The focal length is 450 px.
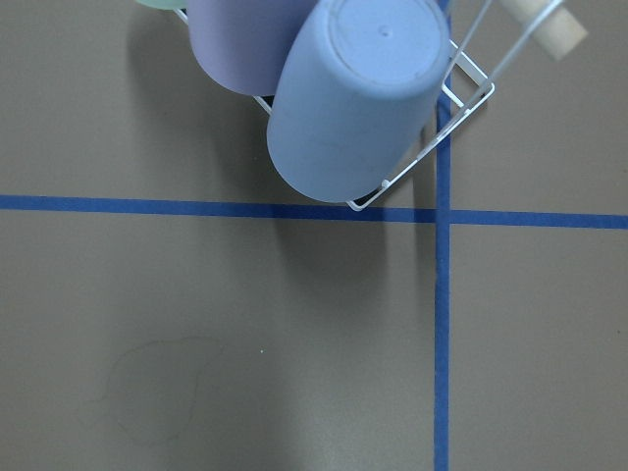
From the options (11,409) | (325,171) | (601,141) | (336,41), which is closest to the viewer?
(336,41)

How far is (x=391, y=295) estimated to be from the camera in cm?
32.0

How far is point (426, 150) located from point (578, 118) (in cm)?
11.8

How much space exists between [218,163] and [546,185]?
0.24 metres

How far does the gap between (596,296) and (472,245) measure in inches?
3.81

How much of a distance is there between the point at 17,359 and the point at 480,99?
0.38 m

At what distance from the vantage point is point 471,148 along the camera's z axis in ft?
1.09

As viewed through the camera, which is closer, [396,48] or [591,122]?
[396,48]

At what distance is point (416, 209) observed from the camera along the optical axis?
0.33 metres

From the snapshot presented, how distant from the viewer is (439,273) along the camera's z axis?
0.32 metres

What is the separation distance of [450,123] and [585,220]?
12.1 centimetres

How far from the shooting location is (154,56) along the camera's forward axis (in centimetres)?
32.8

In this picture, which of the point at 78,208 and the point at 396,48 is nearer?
the point at 396,48

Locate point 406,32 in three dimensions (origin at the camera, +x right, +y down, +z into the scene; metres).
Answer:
(0.033, -0.073, 0.164)

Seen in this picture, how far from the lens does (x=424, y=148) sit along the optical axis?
32.9 cm

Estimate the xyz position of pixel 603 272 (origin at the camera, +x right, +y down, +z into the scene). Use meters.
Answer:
(0.210, 0.028, 0.327)

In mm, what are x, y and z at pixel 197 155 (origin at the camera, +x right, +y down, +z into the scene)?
(-83, -56, 323)

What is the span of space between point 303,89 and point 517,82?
22.9 centimetres

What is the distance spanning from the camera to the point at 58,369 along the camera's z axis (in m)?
0.31

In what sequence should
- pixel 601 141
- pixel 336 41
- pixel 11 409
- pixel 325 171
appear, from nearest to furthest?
1. pixel 336 41
2. pixel 325 171
3. pixel 11 409
4. pixel 601 141

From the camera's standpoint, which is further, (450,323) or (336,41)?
(450,323)

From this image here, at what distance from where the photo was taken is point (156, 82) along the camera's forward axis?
32.6 cm

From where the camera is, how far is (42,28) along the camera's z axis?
12.88 inches
